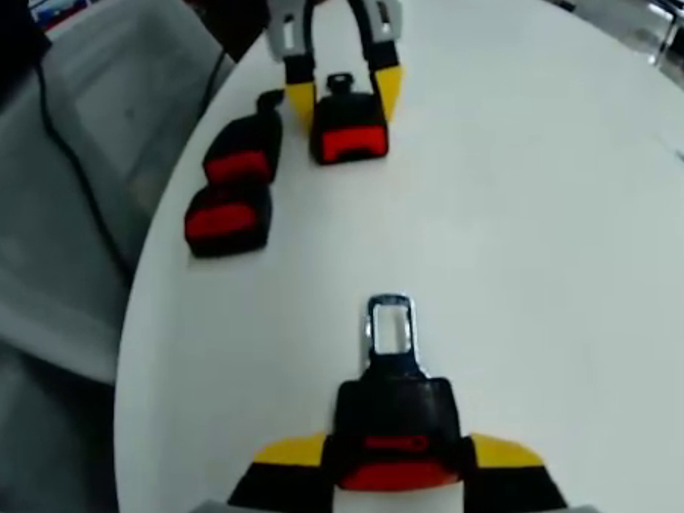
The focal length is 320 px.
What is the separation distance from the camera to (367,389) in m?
0.124

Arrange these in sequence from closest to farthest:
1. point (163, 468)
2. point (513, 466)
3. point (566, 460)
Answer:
1. point (513, 466)
2. point (566, 460)
3. point (163, 468)

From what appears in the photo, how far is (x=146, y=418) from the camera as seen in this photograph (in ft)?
0.458

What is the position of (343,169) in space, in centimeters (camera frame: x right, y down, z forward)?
(0.0, -6.2, 22.3)

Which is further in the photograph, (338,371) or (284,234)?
(284,234)

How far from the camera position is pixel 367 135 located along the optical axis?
0.683ft

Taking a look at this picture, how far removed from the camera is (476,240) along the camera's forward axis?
0.179 m

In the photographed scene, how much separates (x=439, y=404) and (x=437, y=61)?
386mm

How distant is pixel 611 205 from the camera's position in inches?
7.44

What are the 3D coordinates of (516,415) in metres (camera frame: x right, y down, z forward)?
(0.082, 0.074, 0.122)

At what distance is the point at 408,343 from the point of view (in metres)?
0.142

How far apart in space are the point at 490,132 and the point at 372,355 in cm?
21.6

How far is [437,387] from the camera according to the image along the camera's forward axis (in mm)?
120

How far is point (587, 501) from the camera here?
0.087 metres

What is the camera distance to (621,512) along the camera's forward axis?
2.99 inches

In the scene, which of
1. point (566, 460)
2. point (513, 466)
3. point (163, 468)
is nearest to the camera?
point (513, 466)

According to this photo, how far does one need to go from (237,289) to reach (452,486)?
0.152 meters

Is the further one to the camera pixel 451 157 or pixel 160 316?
pixel 451 157

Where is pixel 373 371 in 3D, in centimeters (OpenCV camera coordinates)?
(1.3, 5.0, 13.5)

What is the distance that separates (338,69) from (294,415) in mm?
354

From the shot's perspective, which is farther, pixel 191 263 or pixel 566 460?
pixel 191 263

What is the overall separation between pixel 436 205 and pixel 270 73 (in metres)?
0.292

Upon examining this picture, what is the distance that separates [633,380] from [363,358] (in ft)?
0.527
